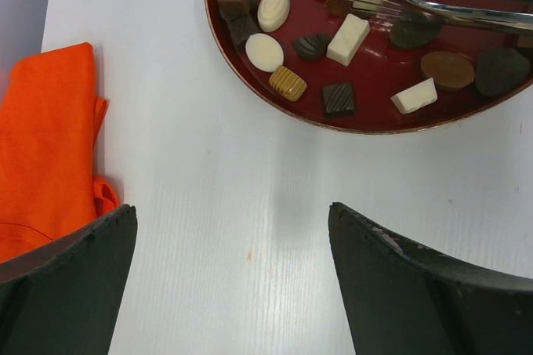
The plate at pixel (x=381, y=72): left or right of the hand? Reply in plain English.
To bring the tool in line with the plate at pixel (x=381, y=72), nudge it right.
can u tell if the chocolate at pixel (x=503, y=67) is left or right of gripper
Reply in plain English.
To bring the tool in line with the chocolate at pixel (x=503, y=67), nudge it right.
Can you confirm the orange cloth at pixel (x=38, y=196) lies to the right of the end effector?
No
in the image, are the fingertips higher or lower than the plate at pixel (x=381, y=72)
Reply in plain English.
The fingertips are lower in the image.
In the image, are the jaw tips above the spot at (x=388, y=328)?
Yes.
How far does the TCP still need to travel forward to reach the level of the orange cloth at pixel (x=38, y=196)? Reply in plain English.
Along where the gripper points, the separation between its tips and the orange cloth at pixel (x=38, y=196) is 4.9 inches.
